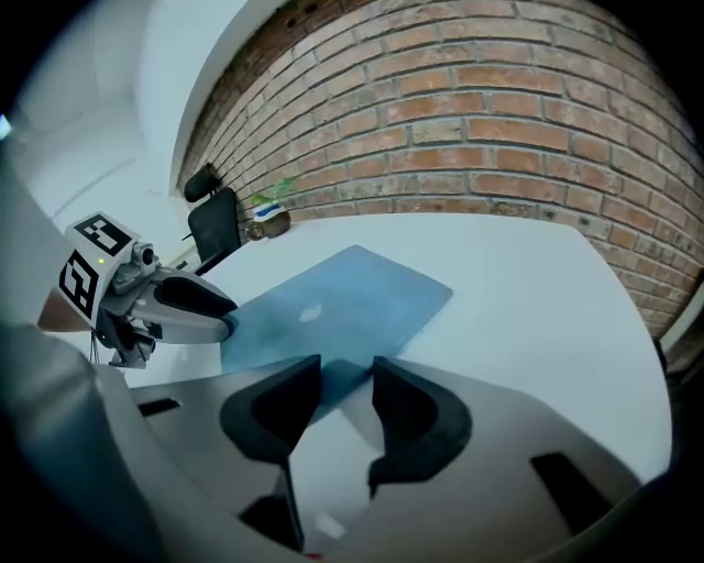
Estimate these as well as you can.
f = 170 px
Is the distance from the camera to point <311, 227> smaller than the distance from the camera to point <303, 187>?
Yes
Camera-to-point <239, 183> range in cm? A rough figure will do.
72 cm
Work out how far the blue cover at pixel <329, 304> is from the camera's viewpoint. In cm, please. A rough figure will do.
15 cm
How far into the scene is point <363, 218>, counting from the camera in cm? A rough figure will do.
37 cm
